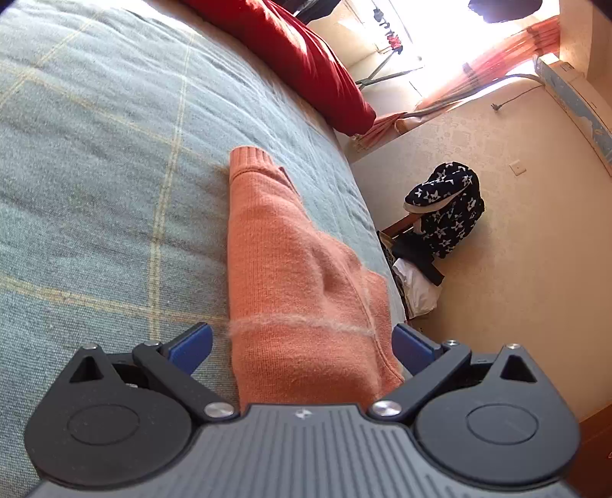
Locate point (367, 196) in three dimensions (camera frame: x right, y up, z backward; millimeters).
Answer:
(429, 408, -1830)

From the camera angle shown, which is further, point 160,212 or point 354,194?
point 354,194

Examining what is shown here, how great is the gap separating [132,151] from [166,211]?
0.191 feet

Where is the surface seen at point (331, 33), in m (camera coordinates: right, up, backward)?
(0.250, 1.974, -1.930)

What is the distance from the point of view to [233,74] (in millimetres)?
398

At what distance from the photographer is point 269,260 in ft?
0.654

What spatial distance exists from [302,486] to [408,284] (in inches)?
46.07

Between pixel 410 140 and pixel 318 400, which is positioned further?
pixel 410 140

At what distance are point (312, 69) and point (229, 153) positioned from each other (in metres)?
0.573

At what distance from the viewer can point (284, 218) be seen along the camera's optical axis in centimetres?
22.1

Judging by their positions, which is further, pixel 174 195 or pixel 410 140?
pixel 410 140

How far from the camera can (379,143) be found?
1889mm

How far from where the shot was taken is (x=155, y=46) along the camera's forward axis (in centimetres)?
25.3

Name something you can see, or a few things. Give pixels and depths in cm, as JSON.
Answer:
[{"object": "blue-green checked blanket", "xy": [95, 191], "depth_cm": 14.5}, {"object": "long red duvet", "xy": [306, 57], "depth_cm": 62.3}, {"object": "star-patterned garment", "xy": [447, 210], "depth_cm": 117.6}, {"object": "salmon-orange knit sweater", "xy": [290, 276], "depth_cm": 20.0}]

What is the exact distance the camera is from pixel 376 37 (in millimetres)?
2024

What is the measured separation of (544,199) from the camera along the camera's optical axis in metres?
1.159

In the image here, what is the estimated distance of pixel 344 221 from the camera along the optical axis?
0.527m

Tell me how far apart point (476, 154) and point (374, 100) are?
1025 millimetres
